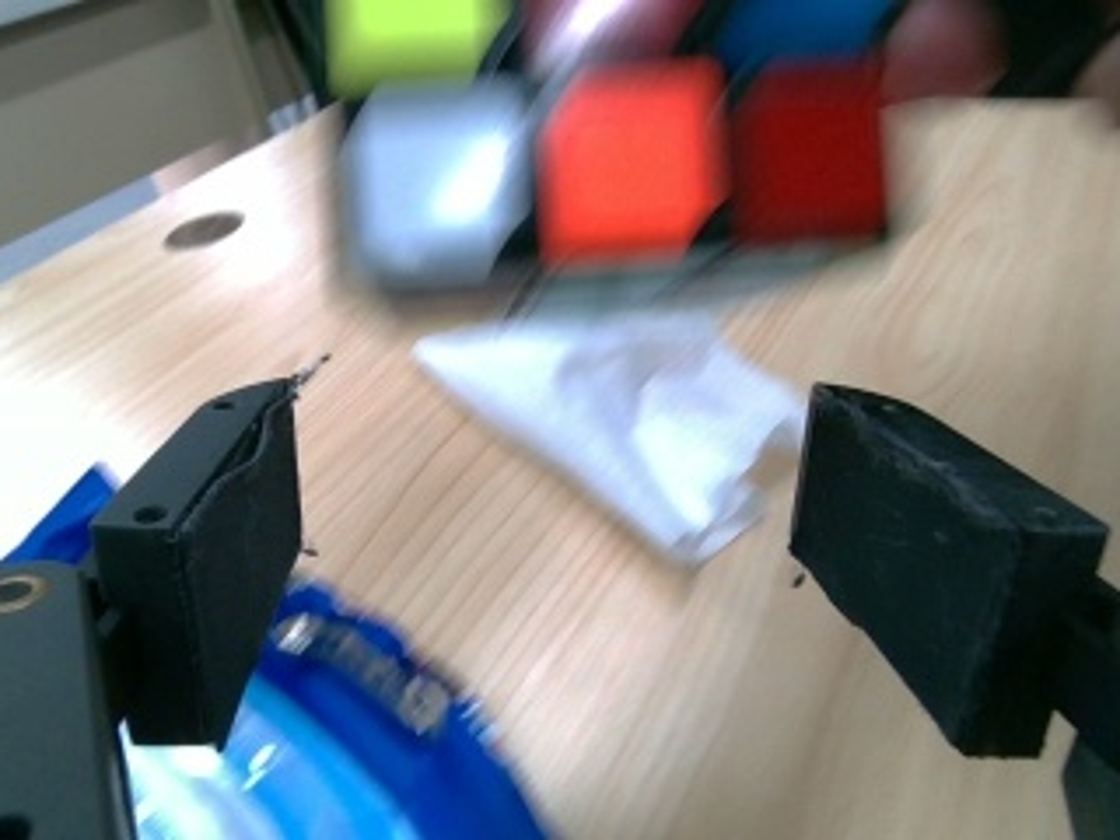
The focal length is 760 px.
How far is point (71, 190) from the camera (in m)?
1.502
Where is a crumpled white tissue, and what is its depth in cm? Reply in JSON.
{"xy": [642, 421], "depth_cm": 25.5}
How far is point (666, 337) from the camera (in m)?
0.287
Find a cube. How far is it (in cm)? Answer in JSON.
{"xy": [624, 159], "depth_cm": 10.2}
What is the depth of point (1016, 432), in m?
0.225
